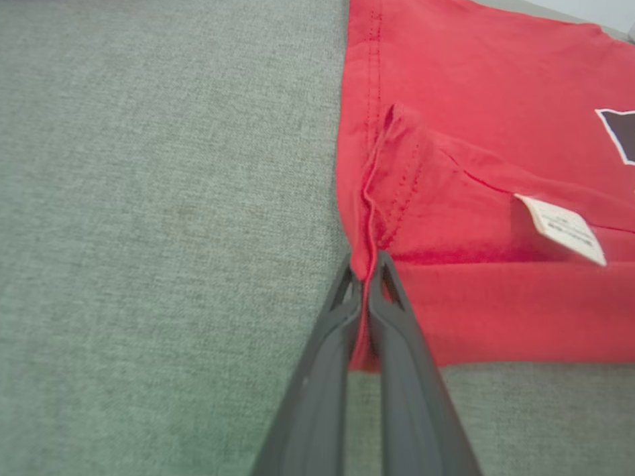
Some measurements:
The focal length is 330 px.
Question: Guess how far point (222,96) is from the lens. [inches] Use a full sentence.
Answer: Looking through the camera, point (222,96) is about 5.9 in away.

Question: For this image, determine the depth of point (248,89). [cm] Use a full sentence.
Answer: The camera sees point (248,89) at a depth of 15.3 cm.

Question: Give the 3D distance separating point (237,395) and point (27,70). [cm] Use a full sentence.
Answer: The estimated distance from point (27,70) to point (237,395) is 16.7 cm.

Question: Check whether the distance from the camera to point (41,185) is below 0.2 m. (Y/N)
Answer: Y

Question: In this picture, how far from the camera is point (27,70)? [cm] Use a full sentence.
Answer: The camera is separated from point (27,70) by 15.3 cm.

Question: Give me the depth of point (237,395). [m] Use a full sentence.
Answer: Point (237,395) appears at a camera distance of 0.091 m.

